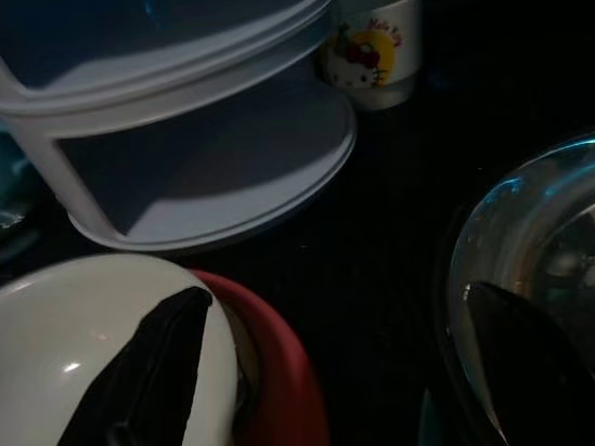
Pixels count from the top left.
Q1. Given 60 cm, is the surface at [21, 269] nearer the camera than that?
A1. Yes

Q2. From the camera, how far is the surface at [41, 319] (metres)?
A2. Looks like 0.205 m.

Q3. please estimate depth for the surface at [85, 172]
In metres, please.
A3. I'd estimate 0.263 m.

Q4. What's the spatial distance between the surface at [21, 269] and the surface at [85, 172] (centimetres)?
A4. My estimate is 11.3 cm.

